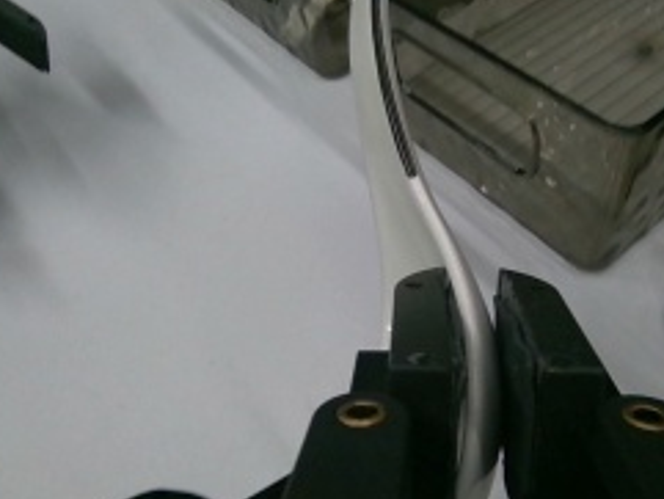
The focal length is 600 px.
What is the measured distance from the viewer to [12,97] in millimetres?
383

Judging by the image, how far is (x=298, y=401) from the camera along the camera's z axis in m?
0.223

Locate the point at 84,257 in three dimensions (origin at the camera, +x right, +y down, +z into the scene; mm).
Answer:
(-113, 4, 292)

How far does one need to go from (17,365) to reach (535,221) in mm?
221

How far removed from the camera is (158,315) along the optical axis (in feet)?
0.861

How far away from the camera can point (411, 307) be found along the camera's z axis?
89 mm

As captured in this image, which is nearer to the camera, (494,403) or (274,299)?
(494,403)

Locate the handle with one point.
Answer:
(389,147)

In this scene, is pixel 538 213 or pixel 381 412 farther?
pixel 538 213

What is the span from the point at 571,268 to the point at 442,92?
0.088 metres

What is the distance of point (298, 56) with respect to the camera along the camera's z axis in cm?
34.6

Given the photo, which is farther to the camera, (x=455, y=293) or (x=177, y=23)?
(x=177, y=23)

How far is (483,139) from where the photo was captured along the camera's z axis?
23.4 cm

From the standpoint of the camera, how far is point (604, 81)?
289 mm

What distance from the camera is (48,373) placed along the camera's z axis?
0.257 metres

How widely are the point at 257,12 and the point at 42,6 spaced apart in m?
0.177

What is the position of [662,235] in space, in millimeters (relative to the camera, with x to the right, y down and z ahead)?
(135, -6, 230)

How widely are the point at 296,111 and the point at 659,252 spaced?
193mm
